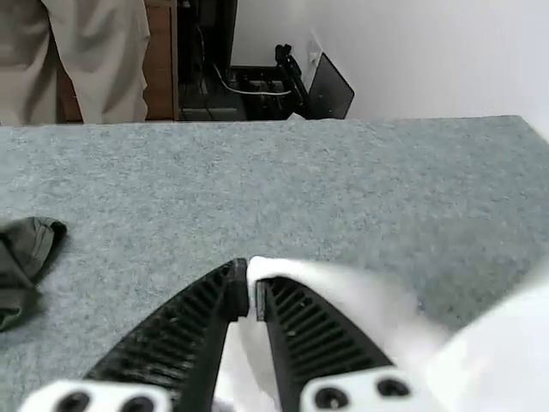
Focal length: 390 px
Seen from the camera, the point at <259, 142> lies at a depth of 55.2 cm.
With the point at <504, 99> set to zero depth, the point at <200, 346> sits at -63.1 cm.
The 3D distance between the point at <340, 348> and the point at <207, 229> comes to 36.3 cm.
